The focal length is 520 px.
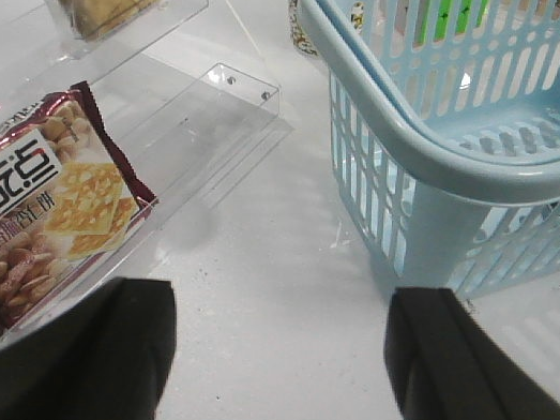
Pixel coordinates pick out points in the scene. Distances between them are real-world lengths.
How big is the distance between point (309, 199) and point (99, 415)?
0.398 m

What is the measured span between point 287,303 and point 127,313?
308 millimetres

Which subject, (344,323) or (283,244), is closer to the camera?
(344,323)

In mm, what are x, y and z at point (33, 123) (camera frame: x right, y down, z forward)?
(-162, -57, 348)

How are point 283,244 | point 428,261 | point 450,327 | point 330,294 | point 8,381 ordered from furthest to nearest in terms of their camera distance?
point 283,244 > point 330,294 > point 428,261 > point 450,327 > point 8,381

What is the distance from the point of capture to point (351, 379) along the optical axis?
0.365 m

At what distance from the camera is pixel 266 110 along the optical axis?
1.799 ft

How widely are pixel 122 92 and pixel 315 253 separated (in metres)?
0.294

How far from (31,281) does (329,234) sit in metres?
0.229

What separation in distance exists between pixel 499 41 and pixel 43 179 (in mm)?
383

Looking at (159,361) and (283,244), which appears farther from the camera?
(283,244)

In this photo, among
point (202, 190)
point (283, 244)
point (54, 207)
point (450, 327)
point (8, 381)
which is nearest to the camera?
point (8, 381)

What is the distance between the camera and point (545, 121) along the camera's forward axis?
51.8cm

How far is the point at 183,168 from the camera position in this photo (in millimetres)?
498

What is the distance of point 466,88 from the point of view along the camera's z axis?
486 mm

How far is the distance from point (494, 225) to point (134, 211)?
0.892 feet

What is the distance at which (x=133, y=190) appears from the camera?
428 mm

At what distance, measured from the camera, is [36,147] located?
1.148 feet

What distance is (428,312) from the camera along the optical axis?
0.101 meters

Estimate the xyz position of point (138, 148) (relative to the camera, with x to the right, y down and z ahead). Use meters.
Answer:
(-0.139, -0.060, 0.516)

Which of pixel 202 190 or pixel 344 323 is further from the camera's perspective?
pixel 202 190

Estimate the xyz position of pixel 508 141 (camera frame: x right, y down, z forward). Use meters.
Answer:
(0.217, -0.065, 0.499)

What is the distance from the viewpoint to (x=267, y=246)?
438 millimetres
